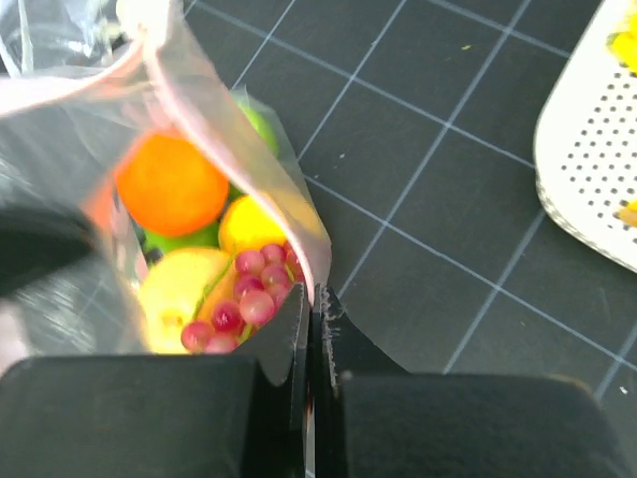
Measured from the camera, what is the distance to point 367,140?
0.396 m

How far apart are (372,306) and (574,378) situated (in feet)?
0.550

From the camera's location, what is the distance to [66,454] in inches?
1.18

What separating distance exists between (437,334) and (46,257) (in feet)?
0.980

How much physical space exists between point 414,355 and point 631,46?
0.999ft

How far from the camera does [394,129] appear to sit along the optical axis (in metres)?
0.393

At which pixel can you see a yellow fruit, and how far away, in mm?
(262, 226), 291 mm

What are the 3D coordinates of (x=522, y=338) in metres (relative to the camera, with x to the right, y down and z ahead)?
(0.166, 0.081, 0.339)

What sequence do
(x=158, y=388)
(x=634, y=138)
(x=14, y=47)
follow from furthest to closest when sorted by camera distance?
1. (x=14, y=47)
2. (x=634, y=138)
3. (x=158, y=388)

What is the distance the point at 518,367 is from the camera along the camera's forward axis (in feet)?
1.100

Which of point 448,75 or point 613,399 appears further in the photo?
point 448,75

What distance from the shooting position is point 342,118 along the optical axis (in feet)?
1.328

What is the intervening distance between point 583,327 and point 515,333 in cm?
5.3

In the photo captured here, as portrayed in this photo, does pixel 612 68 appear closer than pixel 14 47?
Yes

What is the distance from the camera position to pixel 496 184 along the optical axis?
36.6cm

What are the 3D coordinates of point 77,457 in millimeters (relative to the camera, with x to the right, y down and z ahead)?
(-17, 16, 30)

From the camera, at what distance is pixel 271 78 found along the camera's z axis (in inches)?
16.82

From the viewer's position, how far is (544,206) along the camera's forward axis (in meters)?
0.345
